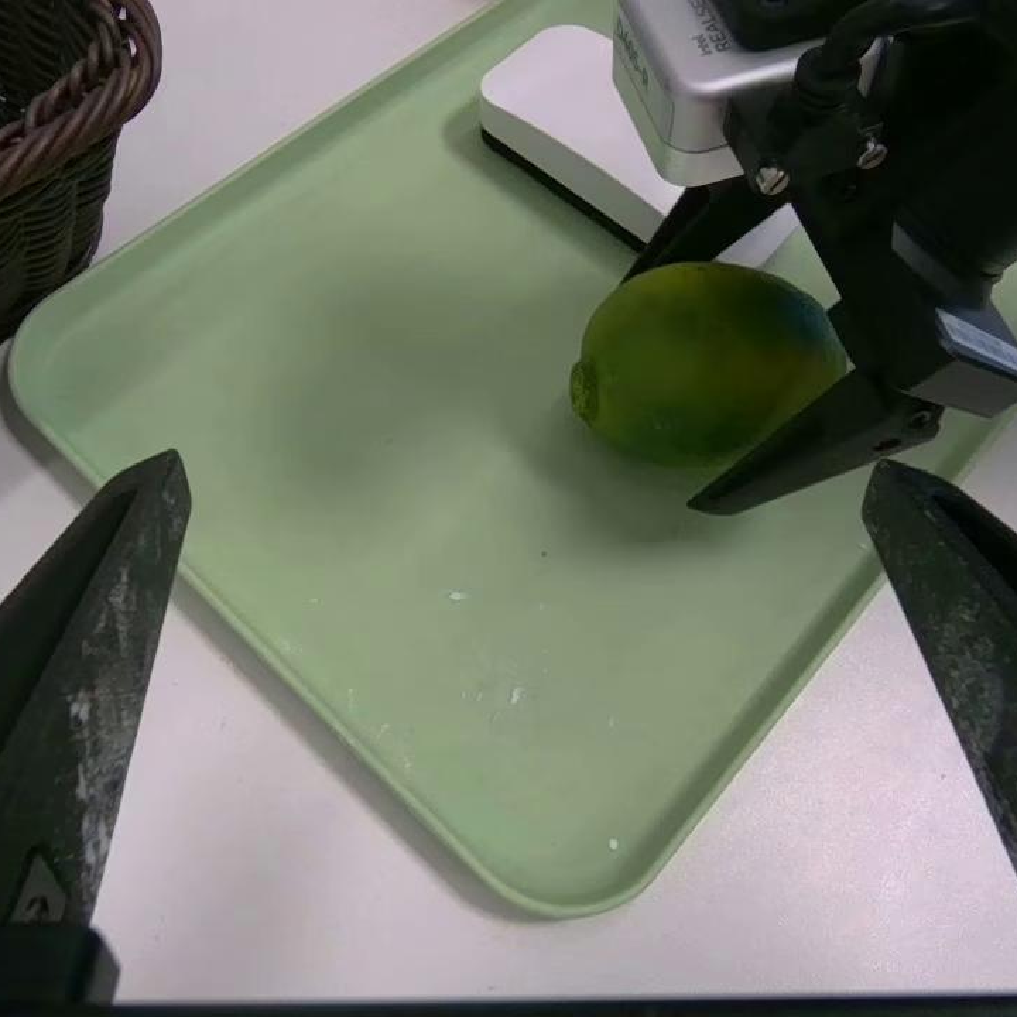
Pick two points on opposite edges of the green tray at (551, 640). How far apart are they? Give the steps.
Real size ≈ 27.9 cm
Edge pixels: (277, 147), (709, 802)
Size in pixels = √((709 - 277)² + (802 - 147)²) = 785 px
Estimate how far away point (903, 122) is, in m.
0.21
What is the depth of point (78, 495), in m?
0.30
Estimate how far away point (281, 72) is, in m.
0.38
